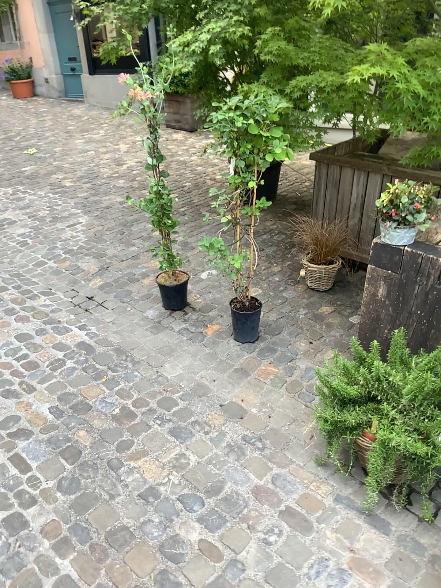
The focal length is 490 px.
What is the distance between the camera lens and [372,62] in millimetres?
1987

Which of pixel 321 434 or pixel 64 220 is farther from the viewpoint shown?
pixel 64 220

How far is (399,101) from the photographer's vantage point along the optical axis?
240 centimetres

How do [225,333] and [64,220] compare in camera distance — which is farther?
[64,220]

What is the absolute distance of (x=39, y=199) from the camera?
195 inches

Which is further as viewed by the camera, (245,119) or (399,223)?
(245,119)

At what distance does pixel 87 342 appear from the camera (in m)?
2.72

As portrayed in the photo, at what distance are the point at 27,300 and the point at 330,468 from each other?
2173 millimetres

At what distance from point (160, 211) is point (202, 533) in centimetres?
172

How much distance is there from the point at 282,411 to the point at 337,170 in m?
1.80

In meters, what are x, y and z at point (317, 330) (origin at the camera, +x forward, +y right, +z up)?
(2.81, 0.56, -0.25)

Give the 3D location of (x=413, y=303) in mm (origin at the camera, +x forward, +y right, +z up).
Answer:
(2029, 806, -65)

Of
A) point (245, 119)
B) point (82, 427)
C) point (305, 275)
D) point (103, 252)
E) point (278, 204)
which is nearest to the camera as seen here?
point (82, 427)

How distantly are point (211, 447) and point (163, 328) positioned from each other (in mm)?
1003

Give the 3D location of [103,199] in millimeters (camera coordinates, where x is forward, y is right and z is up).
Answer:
(4926, -1172, 885)

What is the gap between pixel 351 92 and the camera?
258 cm

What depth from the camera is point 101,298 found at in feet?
10.5

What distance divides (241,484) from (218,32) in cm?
266

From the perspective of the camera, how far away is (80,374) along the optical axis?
2455mm

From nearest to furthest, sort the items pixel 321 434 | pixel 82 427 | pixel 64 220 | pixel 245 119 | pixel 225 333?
pixel 321 434 → pixel 82 427 → pixel 245 119 → pixel 225 333 → pixel 64 220

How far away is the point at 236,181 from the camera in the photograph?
234 cm

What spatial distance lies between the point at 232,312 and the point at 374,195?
129 centimetres

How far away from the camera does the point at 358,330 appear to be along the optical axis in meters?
2.23
